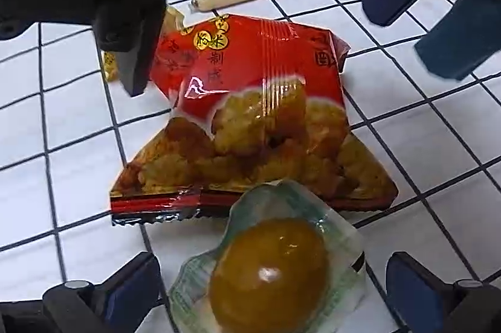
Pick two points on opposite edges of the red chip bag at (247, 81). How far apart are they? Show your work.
Actual size ≈ 6.5 cm
Edges: (244, 16), (253, 185)
Apparent size = √((253 − 244)² + (185 − 16)²) = 169 px
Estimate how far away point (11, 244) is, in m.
0.175
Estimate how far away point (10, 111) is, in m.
0.225
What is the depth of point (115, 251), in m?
0.176
